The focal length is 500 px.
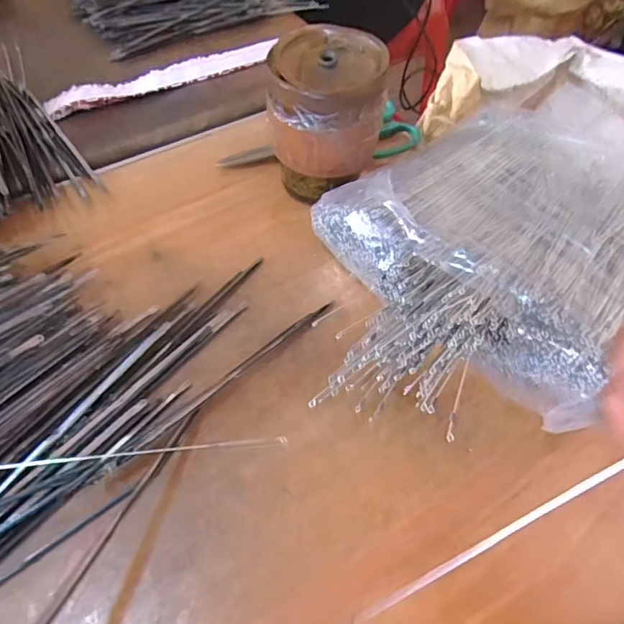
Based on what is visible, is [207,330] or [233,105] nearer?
[207,330]

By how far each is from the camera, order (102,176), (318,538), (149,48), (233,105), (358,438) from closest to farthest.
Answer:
(318,538), (358,438), (102,176), (233,105), (149,48)

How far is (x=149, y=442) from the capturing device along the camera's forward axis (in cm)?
28.6

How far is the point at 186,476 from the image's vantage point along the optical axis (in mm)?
290

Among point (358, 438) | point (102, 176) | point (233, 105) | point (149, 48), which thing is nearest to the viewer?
point (358, 438)

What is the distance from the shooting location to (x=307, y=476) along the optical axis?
29.0 cm

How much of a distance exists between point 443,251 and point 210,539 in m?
0.208

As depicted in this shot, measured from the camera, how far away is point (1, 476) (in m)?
0.267

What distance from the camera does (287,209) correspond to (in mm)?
413

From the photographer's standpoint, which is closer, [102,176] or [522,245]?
[522,245]

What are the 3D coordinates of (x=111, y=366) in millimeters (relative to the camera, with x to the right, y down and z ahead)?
(-126, 35, 314)

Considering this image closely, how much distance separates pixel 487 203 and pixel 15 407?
31.7cm

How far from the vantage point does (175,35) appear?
55.3cm

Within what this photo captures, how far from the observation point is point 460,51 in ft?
1.512

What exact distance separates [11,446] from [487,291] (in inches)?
10.88

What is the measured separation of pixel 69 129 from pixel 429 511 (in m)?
0.432

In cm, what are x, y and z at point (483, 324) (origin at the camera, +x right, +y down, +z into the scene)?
(9.3, 0.7, 27.2)

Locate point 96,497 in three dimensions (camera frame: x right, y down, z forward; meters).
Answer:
(-0.121, 0.104, 0.280)

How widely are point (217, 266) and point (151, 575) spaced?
0.680 ft

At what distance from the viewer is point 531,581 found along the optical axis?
10.32 inches

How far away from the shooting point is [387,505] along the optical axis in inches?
10.99

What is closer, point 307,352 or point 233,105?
point 307,352

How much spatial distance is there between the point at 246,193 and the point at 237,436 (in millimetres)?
215
